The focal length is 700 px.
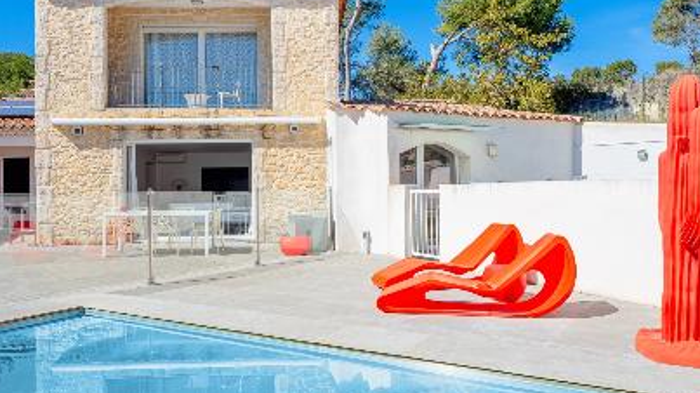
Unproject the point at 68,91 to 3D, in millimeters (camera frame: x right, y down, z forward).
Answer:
(-7488, -2797, 18294)

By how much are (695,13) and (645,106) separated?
16218 millimetres

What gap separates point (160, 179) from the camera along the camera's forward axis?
28772 millimetres

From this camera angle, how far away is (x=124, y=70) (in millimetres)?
19383

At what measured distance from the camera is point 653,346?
6977 mm

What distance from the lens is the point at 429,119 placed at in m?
17.3

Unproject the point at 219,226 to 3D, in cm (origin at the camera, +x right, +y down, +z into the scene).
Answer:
(-301, 70, 1606)

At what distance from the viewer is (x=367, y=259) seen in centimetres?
1530

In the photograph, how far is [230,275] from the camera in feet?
42.8

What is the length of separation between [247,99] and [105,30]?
13.8 ft

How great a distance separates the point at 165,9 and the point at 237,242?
7.36 m

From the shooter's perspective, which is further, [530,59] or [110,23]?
[530,59]

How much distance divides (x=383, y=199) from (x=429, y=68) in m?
22.6

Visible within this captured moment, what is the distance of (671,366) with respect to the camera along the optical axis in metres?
6.72

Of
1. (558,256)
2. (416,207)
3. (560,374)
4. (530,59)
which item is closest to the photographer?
(560,374)

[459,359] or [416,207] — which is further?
[416,207]

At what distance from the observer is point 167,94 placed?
19581 mm

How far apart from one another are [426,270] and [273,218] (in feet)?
24.6

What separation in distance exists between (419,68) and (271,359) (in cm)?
3552

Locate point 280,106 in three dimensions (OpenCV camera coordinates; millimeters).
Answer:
(-1857, -2387, 18539)

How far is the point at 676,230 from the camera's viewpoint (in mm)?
6873

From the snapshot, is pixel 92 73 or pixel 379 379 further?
pixel 92 73

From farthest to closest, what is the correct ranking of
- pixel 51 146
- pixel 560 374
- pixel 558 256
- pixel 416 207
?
pixel 51 146
pixel 416 207
pixel 558 256
pixel 560 374
